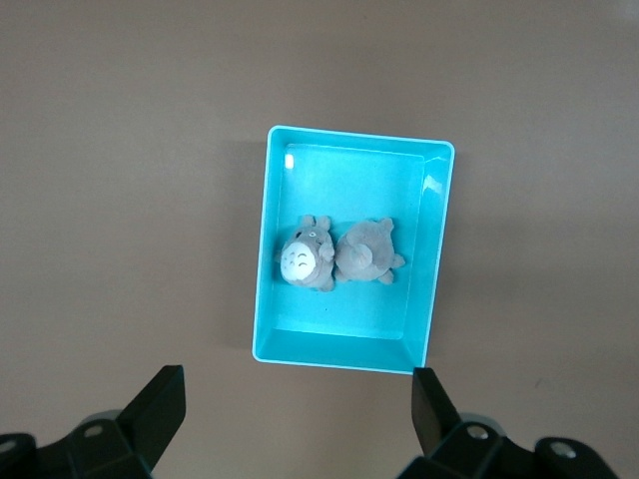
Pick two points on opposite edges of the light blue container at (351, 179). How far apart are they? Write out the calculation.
True size ~ 24.6 cm
Edges: (260, 242), (438, 259)
Size in pixels = sqrt((438 - 260)**2 + (259 - 242)**2) = 179 px
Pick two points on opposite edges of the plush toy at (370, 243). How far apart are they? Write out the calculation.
True size ~ 8.5 cm
Edges: (370, 221), (370, 279)
Size in pixels = 279 - 221 = 58 px
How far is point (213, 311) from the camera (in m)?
0.63
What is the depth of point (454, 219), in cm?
61.2
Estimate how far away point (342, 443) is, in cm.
66.7
